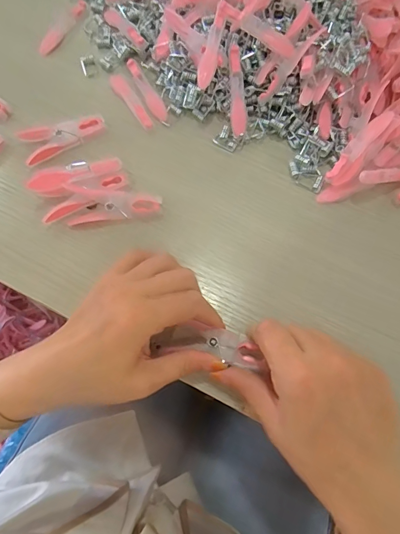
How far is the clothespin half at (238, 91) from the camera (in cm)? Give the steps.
Opposite edges: (237, 45), (238, 137)
Actual span ≈ 8.3 cm
Span in pixels = √((238 − 237)² + (137 − 45)²) = 92 px
Focal length ≈ 380 px
Distance from the camera = focal length × actual span / span in pixels = 380 × 8.3 / 92 = 34.3 cm
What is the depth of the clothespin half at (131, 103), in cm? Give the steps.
Opposite edges: (112, 75), (150, 128)
Actual span ≈ 6.4 cm
Span in pixels = √((150 − 112)² + (128 − 75)²) = 65 px
Distance from the camera = focal length × actual span / span in pixels = 380 × 6.4 / 65 = 37.4 cm
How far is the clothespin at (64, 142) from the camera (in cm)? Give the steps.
Opposite edges: (24, 141), (100, 117)
Actual span ≈ 7.4 cm
Span in pixels = √((100 − 24)² + (141 − 117)²) = 80 px
Distance from the camera = focal length × actual span / span in pixels = 380 × 7.4 / 80 = 35.1 cm
